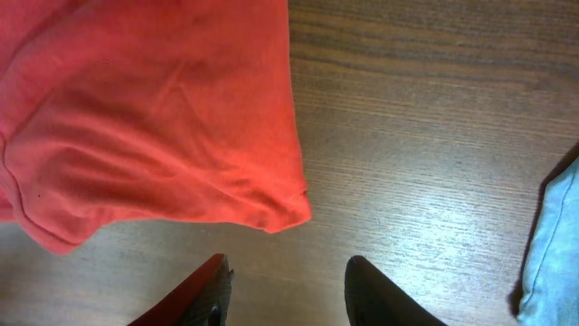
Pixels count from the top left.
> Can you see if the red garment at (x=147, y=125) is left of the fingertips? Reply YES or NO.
YES
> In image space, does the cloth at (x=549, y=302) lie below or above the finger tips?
below
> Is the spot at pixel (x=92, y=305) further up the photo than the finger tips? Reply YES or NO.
NO
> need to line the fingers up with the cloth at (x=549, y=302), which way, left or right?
right
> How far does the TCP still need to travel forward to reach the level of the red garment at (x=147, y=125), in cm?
13.5
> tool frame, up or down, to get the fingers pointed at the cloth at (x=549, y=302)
down
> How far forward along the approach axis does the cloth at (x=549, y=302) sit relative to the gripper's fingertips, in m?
0.086
